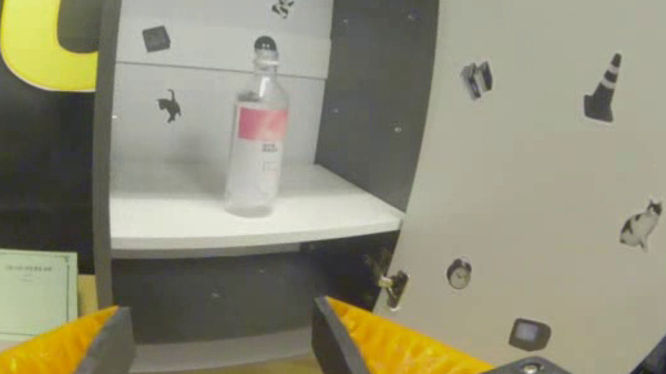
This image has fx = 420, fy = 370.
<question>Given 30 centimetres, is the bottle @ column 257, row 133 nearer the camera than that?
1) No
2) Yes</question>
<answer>1) No</answer>
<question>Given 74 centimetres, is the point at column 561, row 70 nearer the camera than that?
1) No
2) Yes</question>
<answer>2) Yes</answer>
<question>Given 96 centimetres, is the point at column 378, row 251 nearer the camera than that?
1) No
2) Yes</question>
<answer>2) Yes</answer>
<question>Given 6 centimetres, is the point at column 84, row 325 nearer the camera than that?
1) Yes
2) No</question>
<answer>2) No</answer>
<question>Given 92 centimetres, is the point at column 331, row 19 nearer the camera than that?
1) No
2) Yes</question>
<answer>2) Yes</answer>
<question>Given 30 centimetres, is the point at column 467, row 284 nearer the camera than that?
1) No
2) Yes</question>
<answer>1) No</answer>
